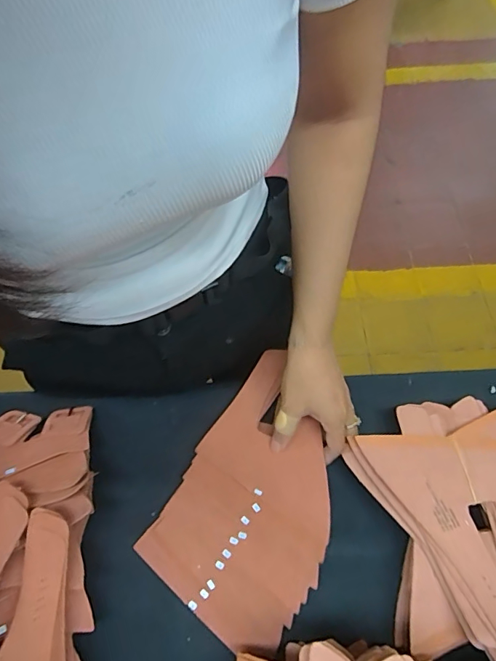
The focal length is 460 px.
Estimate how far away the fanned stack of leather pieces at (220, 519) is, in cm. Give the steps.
Edges: (284, 352), (146, 565)
Physical size: about 26.0 cm
Size in the image = sqrt((284 - 146)^2 + (565 - 352)^2) = 254 px
Depth = focal length * physical size / size in the image = 460 * 26.0 / 254 = 47.1 cm
